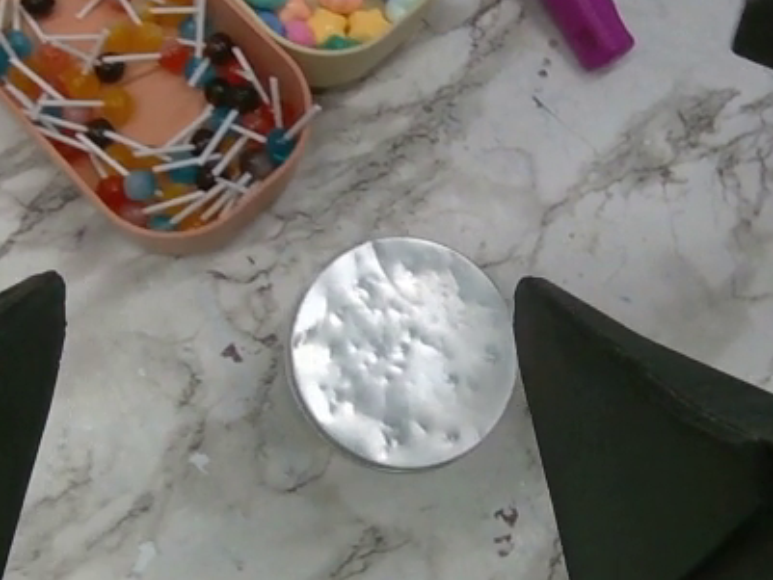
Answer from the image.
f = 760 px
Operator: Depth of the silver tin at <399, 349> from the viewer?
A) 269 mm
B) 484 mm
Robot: A) 269 mm
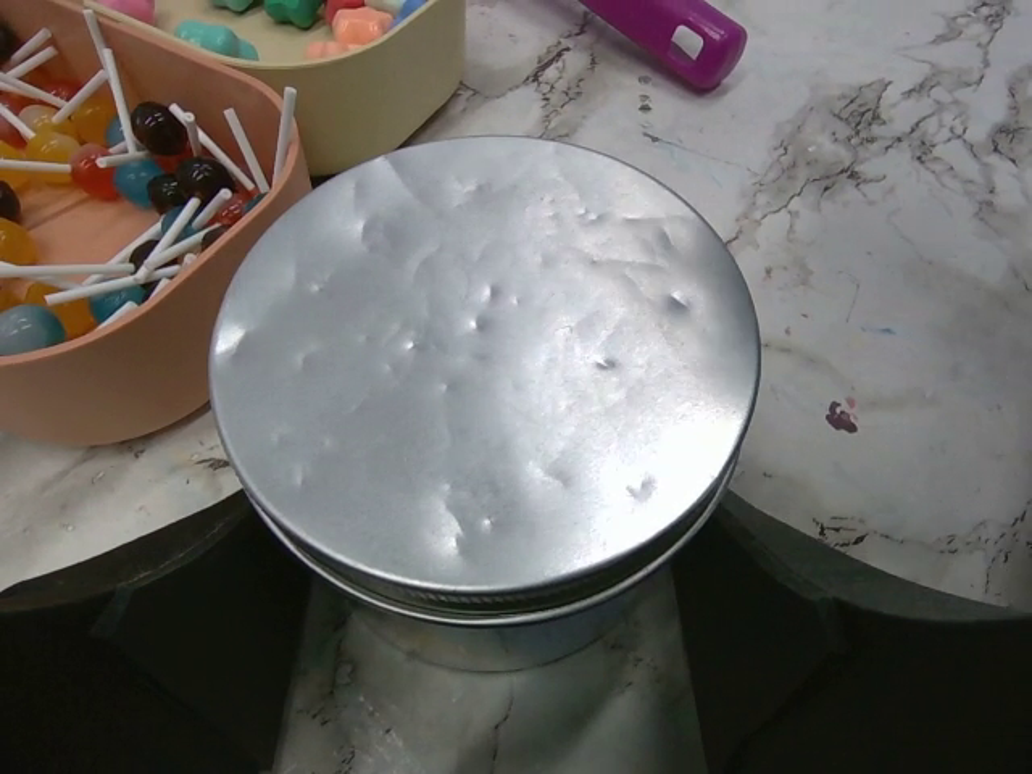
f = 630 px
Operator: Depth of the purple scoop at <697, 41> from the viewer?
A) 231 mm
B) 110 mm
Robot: A) 231 mm
